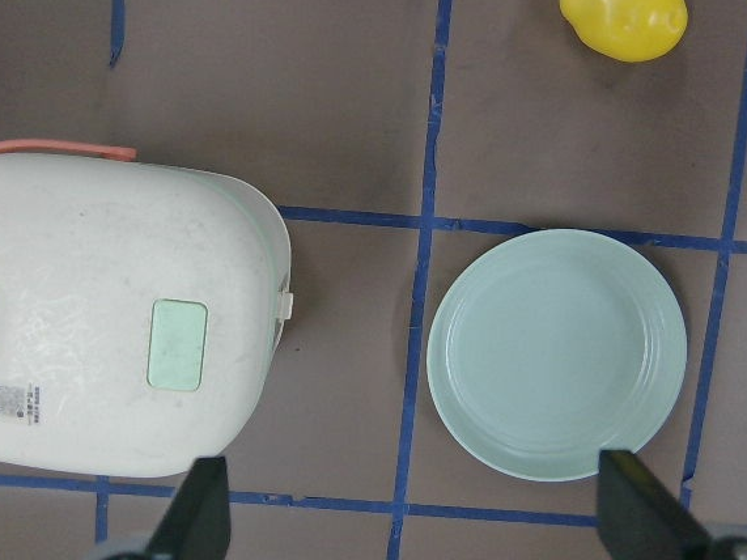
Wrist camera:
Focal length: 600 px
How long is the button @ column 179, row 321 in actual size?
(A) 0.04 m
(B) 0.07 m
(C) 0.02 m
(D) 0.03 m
(A) 0.04 m
